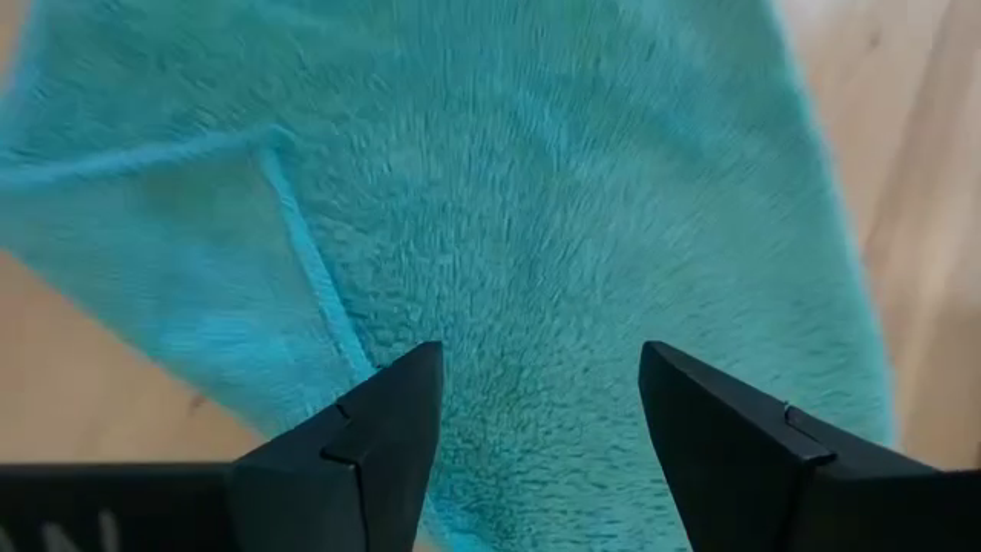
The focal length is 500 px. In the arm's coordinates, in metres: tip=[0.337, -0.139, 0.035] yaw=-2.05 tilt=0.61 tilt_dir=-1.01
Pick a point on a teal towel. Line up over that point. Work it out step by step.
Teal towel: pixel (325, 183)
Spot straight below the gripper: (484, 367)
Gap right in the image ≈ -0.048 m
Gap up in the image ≈ 0.051 m
Image right, in the arm's axes = (cos(yaw), sin(yaw)) = (cos(-2.05), sin(-2.05)) = (-0.461, -0.887)
Image up, in the arm's axes = (-sin(yaw), cos(yaw)) = (0.887, -0.461)
Move = gap right * image right + gap up * image up = -0.048 * (-0.461, -0.887) + 0.051 * (0.887, -0.461) = (0.067, 0.019) m
Target = tip + move = (0.337, -0.139) + (0.067, 0.019) = (0.404, -0.120) m
Distance to move = sqrt(0.067^2 + 0.019^2) = 0.070 m
Already lined up (within 0.02 m)? 0.070 >= 0.02, so no
